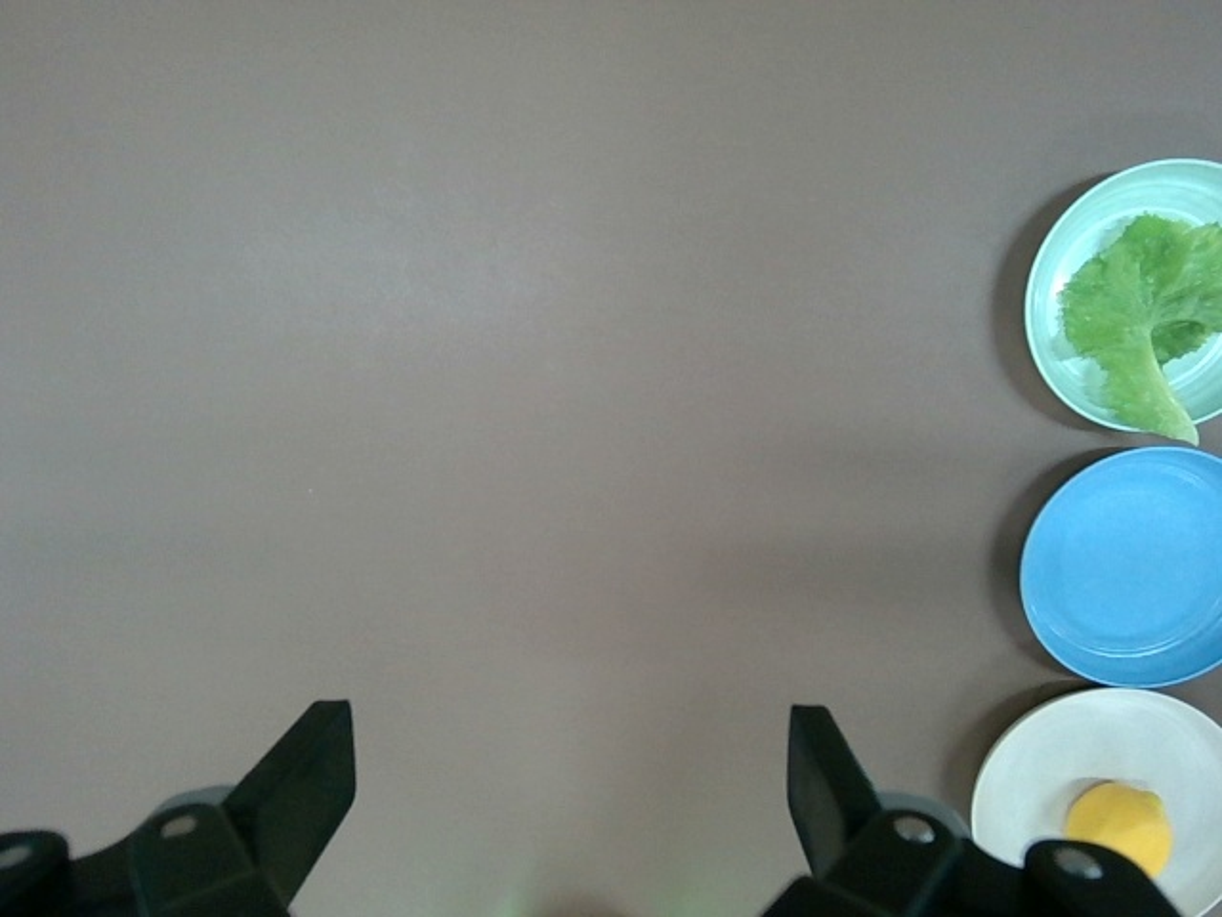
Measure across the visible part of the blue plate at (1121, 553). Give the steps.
Physical size ≈ 19.3 cm
Opposite edges: (1120, 453), (1120, 684)
Size in the image = 684 − 453 = 231 px
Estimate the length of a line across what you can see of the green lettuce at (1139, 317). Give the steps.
Physical size ≈ 15.1 cm
Opposite edges: (1118, 418), (1160, 218)
Size in the image = √((1160 − 1118)² + (418 − 218)²) = 204 px
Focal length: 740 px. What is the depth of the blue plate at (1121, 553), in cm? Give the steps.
Distance = focal length × physical size / size in the image = 740 × 19.3 / 231 = 61.8 cm
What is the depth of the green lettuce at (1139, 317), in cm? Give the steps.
Distance = focal length × physical size / size in the image = 740 × 15.1 / 204 = 54.8 cm
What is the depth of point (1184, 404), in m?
0.571
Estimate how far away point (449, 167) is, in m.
0.580
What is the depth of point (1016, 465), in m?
0.597
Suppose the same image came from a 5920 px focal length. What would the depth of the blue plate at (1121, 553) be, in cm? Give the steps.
Distance = focal length × physical size / size in the image = 5920 × 19.3 / 231 = 494.6 cm
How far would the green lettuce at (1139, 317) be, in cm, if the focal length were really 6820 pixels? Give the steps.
Distance = focal length × physical size / size in the image = 6820 × 15.1 / 204 = 504.8 cm
